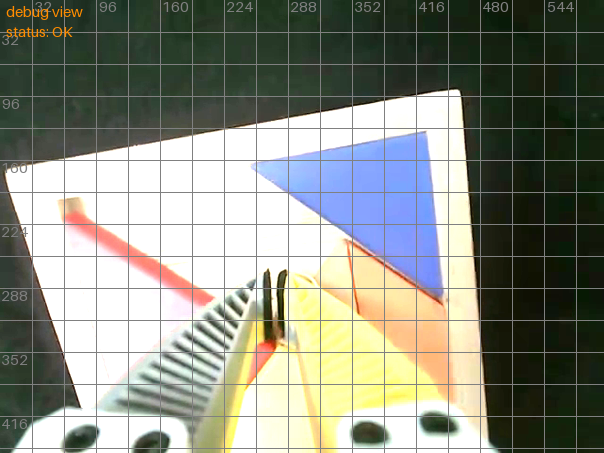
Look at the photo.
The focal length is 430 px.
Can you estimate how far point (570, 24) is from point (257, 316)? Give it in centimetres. About 11.7 centimetres
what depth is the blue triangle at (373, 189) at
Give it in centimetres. About 12.1 centimetres
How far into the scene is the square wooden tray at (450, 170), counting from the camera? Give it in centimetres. About 12.1 centimetres
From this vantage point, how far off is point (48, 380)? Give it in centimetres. About 13.1 centimetres
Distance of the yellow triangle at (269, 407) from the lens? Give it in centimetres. About 13.3 centimetres
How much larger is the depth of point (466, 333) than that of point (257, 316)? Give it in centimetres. About 2.2 centimetres
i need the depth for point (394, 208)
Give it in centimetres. About 12.3 centimetres
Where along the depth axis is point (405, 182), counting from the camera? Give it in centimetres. About 12.1 centimetres
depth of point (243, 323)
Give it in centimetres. About 10.4 centimetres
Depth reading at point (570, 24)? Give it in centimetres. About 11.8 centimetres
